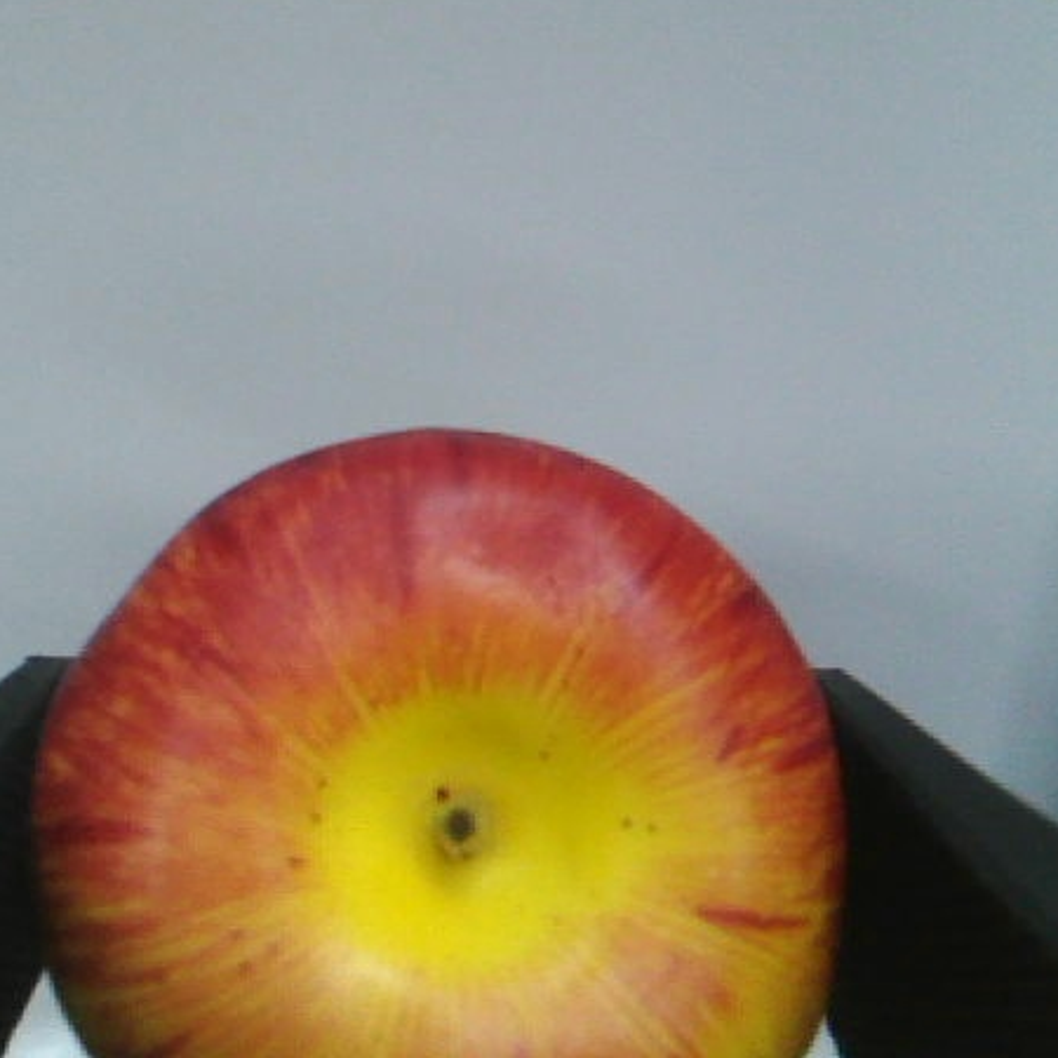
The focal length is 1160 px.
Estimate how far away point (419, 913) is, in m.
0.087
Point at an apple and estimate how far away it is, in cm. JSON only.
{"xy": [443, 751], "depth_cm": 9.1}
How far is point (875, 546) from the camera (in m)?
0.216
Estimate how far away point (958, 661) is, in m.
0.221
